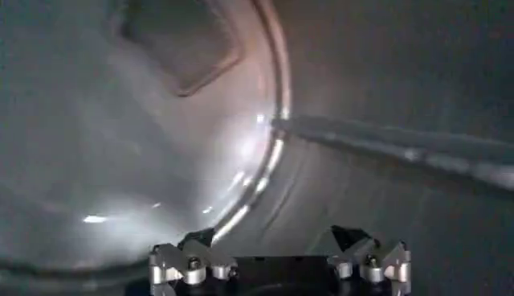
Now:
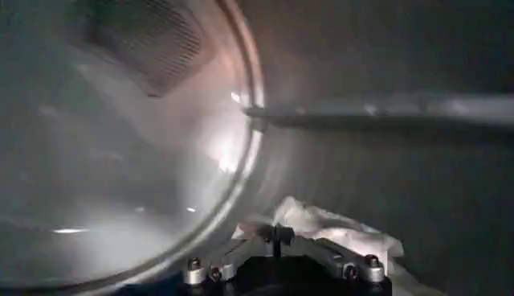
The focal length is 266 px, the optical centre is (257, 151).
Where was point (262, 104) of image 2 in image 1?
[287, 113]
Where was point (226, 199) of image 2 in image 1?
[241, 201]
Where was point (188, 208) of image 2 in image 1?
[203, 206]
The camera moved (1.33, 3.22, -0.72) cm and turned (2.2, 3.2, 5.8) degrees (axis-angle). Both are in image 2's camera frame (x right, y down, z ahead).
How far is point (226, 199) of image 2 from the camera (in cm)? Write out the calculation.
In image 1: (241, 201)
Lens distortion: small
With the camera's turn undone = (241, 201) rotated by (-2.2, -3.2, -5.8) degrees = (232, 214)
Parallax in y = 214 - 199 = 15 px
Pixels from centre = 214 - 151 = 63 px
Depth = (focal length * move down - pixels from centre * move ahead) / parallax = (266 * 3.22 - 63 * (-0.72)) / 15 = (856.52 - (-45.36)) / 15 = 901.88 / 15 = 60.1 cm
